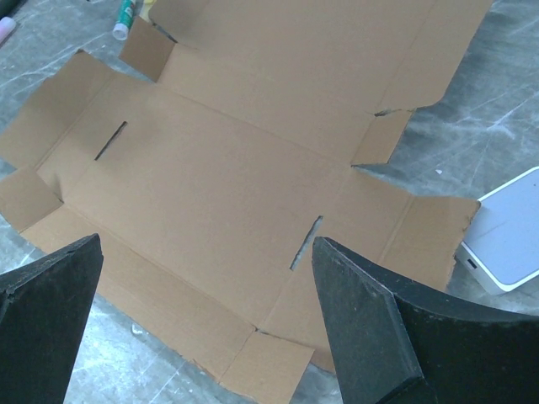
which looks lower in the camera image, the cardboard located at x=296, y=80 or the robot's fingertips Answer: the robot's fingertips
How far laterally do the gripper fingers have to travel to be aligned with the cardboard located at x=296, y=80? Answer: 0.090 m right
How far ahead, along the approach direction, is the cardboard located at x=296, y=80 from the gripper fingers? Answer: 0.283 m
